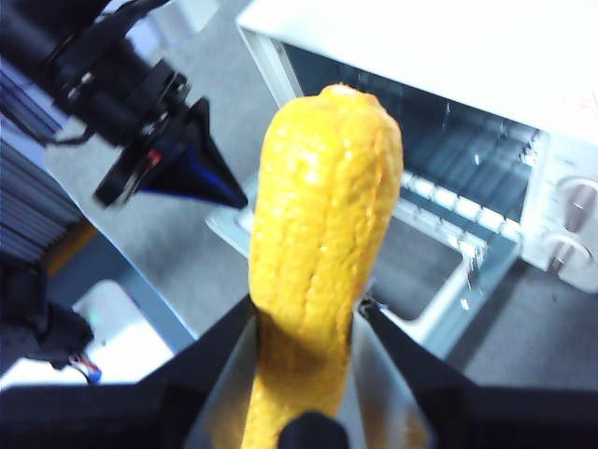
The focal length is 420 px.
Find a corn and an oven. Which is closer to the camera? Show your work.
Corn: pixel (322, 235), depth ≈ 10.2 cm
Oven: pixel (448, 48), depth ≈ 30.9 cm
Depths: 10.2 < 30.9
Answer: corn
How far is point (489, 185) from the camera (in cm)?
46.0
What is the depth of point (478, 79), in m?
0.29
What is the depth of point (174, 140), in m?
0.33
